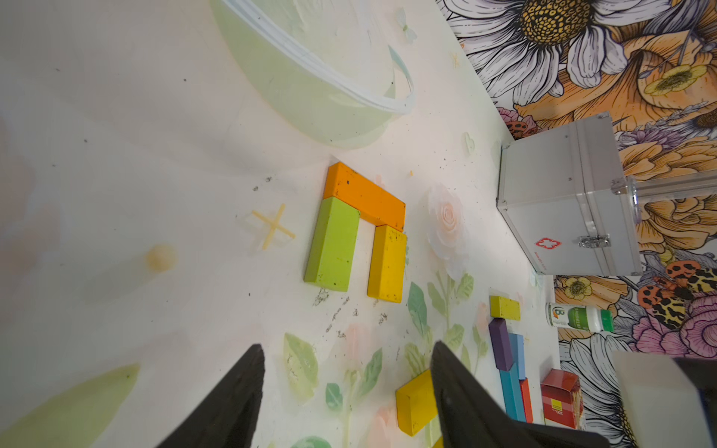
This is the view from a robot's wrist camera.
<question>Which is the closer of the two, the orange block at [364, 197] or the spot at [85, 314]? Format: JSON</question>
<answer>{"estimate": "spot at [85, 314]"}</answer>
<question>Which is the closer of the two, the green block at [334, 245] or the yellow block at [387, 263]? Format: JSON</question>
<answer>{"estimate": "green block"}</answer>
<question>Which is the closer of the two, the spot at [159, 262] or the spot at [436, 53]? Format: JSON</question>
<answer>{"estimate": "spot at [159, 262]"}</answer>
<question>Which is the closer of the two, the spot at [200, 169] or the spot at [372, 279]? Format: JSON</question>
<answer>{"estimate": "spot at [200, 169]"}</answer>
<question>Which is the closer of the two, the spot at [539, 141] or the spot at [304, 198]? Format: JSON</question>
<answer>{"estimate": "spot at [304, 198]"}</answer>
<question>I need the actual distance from the spot at [85, 314] to the green block at [334, 245], not the on-screen one. In centimetres, please. Format: JSON</question>
<answer>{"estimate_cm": 12.7}</answer>
<question>If I drew a straight line from the orange block at [364, 197] to the spot at [200, 169], how long would it be (centimetres)? Format: JSON</question>
<answer>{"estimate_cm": 11.8}</answer>
